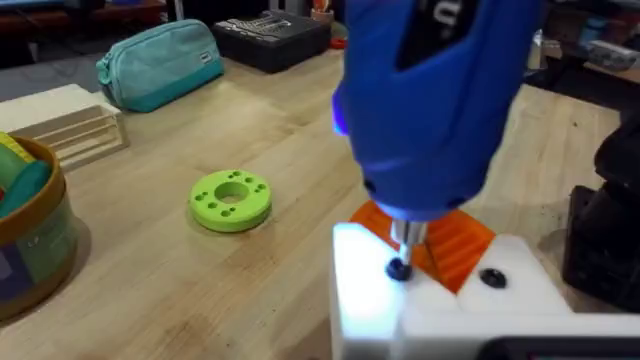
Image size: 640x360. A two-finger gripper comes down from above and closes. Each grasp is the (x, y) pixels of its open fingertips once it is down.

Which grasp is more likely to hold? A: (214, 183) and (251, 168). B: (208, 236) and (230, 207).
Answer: B

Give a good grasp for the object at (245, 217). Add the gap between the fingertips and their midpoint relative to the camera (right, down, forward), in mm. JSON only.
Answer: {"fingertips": [[214, 245], [237, 200]], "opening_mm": 72, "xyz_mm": [-97, 40, 391]}

